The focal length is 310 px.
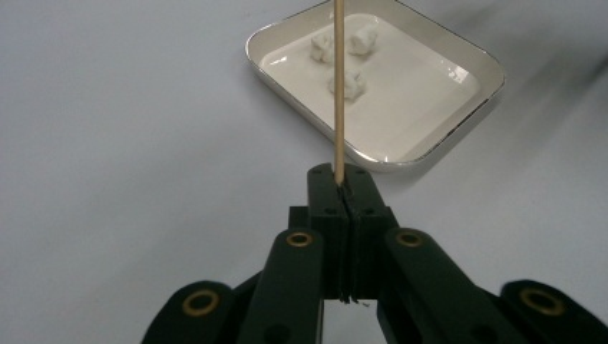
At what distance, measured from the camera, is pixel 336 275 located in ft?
0.261

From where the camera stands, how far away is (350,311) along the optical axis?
0.145 m

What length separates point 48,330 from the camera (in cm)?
13.2

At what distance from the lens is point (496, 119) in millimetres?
223

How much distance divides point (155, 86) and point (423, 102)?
190 mm

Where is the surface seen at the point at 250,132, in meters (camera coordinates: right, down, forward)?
(-0.035, -0.025, 0.200)

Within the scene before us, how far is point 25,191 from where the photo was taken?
0.166m

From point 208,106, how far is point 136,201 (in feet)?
0.254

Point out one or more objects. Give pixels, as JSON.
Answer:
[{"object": "white tray", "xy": [459, 122]}, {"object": "skewer", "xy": [337, 86]}]

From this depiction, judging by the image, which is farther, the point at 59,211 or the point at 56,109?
the point at 56,109

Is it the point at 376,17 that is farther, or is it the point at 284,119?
the point at 376,17

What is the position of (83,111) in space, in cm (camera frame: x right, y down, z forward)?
(-14.2, -4.0, 19.9)

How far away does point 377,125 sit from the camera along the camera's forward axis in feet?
0.685

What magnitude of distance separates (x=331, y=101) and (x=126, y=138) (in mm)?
134

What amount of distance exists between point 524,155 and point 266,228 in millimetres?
177

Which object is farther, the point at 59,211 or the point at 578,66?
the point at 578,66

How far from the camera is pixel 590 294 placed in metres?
0.158

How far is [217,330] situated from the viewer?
0.051m
